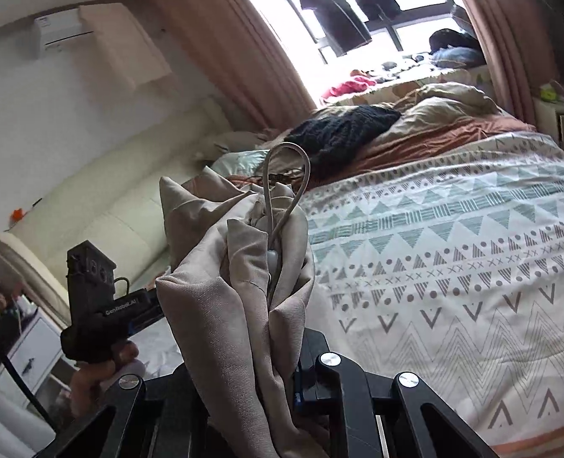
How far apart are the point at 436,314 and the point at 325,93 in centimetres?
186.2

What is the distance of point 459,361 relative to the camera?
271 millimetres

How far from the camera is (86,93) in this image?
3.442 ft

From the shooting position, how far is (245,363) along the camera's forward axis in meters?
0.076

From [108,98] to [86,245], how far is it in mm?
1541

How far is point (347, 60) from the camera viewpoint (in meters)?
1.839

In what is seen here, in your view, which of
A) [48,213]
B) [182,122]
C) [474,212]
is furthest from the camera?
[182,122]

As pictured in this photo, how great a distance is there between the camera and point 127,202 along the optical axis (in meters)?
1.161

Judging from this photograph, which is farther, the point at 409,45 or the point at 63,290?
the point at 409,45

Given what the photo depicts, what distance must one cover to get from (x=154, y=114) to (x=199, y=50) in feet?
2.010

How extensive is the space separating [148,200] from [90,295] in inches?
45.64

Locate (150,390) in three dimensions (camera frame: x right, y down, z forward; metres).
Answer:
(-0.043, 0.053, 0.064)

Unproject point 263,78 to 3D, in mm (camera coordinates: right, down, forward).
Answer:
(-114, -1057, 1576)

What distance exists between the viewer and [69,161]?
3.251 ft

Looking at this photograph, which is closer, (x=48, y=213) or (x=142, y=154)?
(x=48, y=213)

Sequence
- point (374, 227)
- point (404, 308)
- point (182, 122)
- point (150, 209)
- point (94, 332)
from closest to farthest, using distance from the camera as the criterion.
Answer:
point (94, 332) < point (404, 308) < point (374, 227) < point (150, 209) < point (182, 122)

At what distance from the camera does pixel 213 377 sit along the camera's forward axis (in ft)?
0.224

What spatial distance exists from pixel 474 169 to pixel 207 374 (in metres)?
0.864

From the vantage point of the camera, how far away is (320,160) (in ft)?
3.454

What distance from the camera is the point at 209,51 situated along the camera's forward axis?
152.2cm

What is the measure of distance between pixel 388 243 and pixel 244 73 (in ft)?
5.284

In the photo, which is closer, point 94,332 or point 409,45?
point 94,332

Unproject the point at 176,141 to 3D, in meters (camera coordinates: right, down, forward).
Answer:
(-0.680, -0.585, 1.524)
